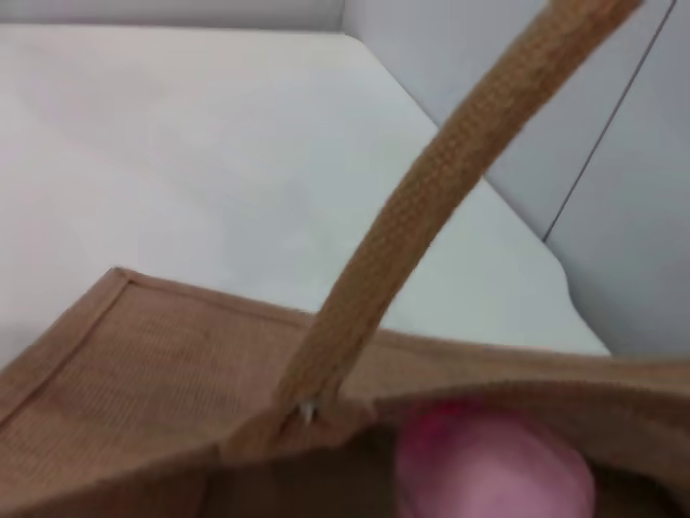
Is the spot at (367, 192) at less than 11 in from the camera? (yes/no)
No.
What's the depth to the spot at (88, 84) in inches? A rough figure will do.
22 in.
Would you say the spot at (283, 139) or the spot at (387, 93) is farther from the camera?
The spot at (387, 93).
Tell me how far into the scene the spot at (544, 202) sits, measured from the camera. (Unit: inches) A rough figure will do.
21 in.
